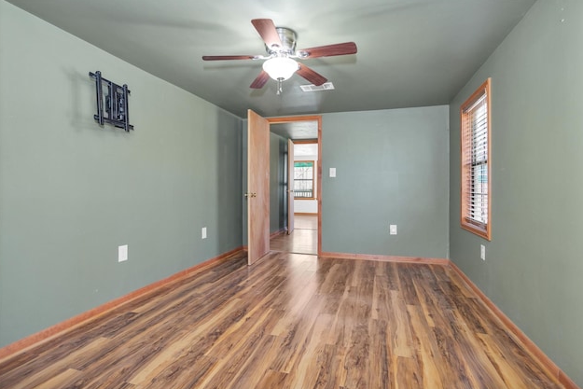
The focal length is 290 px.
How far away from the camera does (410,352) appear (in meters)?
1.75

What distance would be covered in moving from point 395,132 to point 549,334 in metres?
2.91

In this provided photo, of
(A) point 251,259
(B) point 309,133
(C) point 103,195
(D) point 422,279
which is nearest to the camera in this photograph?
(C) point 103,195

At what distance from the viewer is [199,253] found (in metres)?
3.54

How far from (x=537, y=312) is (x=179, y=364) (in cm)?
211

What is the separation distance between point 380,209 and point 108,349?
3.34 meters

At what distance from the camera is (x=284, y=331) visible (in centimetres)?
201

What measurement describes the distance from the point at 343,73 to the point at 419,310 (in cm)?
218

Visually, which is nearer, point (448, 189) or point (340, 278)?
point (340, 278)

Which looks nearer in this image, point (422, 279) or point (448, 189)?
point (422, 279)

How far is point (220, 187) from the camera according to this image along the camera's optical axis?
4024mm

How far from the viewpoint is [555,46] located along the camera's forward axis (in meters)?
1.51

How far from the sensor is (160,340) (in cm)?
190

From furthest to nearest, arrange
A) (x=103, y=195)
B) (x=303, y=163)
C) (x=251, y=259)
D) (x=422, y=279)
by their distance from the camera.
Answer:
(x=303, y=163) → (x=251, y=259) → (x=422, y=279) → (x=103, y=195)

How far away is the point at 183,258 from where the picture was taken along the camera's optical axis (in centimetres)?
326

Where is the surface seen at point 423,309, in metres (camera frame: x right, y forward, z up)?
(1.09, 2.37, -0.95)

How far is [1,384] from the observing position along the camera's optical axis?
57.5 inches

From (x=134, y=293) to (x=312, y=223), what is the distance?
562 centimetres

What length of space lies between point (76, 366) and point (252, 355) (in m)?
0.98

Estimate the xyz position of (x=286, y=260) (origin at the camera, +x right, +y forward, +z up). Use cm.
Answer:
(-7, 397, -92)

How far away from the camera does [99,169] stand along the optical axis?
227cm

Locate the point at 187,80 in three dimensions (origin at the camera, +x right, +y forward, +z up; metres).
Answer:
(-1.06, 2.92, 1.16)

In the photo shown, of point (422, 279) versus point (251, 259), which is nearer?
point (422, 279)
